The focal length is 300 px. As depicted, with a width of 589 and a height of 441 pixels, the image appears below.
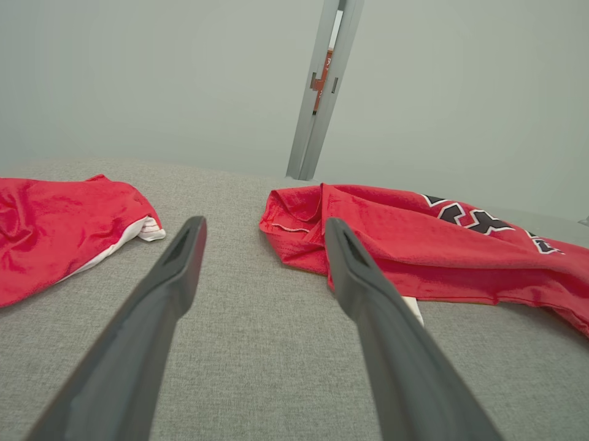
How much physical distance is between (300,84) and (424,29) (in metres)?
0.287

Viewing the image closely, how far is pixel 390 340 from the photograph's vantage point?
67mm

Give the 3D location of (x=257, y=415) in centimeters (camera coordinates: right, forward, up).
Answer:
(-2.2, 18.0, -11.8)

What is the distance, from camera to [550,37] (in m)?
0.715

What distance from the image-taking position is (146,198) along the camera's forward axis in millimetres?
322

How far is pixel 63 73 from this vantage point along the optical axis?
57.3cm

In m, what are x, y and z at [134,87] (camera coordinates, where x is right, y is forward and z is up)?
(-0.354, 0.616, 0.297)

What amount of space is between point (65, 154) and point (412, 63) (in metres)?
0.851

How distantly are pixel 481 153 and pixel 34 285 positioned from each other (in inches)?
38.57

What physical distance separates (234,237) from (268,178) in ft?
0.589

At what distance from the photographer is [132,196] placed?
29.0 cm

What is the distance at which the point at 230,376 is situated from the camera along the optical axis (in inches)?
7.59

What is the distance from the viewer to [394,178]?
85.3cm

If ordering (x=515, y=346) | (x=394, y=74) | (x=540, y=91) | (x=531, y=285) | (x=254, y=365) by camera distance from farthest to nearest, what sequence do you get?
1. (x=540, y=91)
2. (x=394, y=74)
3. (x=531, y=285)
4. (x=515, y=346)
5. (x=254, y=365)

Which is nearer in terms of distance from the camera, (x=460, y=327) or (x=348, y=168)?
(x=460, y=327)

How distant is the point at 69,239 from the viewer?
9.44 inches

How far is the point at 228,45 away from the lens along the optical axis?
0.608m

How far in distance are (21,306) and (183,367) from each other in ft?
0.417

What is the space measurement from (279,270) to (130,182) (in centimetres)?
22.9

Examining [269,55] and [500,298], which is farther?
[269,55]

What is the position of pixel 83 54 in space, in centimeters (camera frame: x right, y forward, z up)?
(-44.3, 56.1, 35.2)

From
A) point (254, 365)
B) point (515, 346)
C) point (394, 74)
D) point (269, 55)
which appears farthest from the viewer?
point (394, 74)

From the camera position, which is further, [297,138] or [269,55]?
[297,138]
